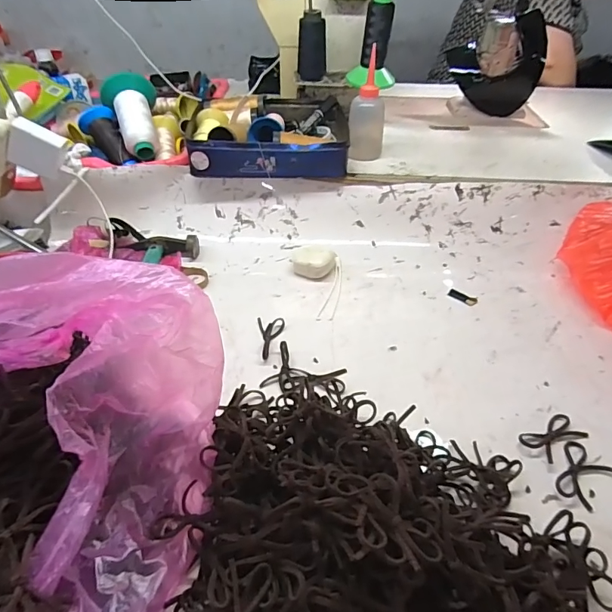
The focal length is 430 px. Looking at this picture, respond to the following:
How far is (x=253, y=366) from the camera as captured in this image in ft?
1.71

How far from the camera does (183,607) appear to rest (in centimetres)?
32.7

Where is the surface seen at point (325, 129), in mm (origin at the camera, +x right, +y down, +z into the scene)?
(34, -312, 753)

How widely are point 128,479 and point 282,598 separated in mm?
157

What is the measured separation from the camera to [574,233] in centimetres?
64.7

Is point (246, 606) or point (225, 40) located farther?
point (225, 40)

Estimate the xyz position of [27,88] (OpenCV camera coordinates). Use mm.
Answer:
(-489, -382, 753)

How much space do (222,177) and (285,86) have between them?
1.023 feet

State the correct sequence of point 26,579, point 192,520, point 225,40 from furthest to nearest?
point 225,40 > point 192,520 > point 26,579

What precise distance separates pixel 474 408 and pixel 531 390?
0.261 feet

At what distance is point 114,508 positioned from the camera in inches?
13.56

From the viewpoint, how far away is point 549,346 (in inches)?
21.85

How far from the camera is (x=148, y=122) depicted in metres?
0.71

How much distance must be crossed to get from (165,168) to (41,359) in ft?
1.31

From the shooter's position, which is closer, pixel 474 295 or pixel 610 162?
pixel 474 295

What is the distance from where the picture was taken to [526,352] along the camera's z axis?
546 millimetres

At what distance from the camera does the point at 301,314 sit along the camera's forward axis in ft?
1.92

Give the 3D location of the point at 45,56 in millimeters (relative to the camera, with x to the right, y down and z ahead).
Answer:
(-591, -568, 973)

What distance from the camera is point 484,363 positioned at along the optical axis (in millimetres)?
534

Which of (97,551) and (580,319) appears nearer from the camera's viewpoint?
(97,551)

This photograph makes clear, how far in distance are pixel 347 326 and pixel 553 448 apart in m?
0.27

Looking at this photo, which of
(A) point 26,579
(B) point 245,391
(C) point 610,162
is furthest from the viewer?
(C) point 610,162

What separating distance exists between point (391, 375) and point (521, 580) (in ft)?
0.78
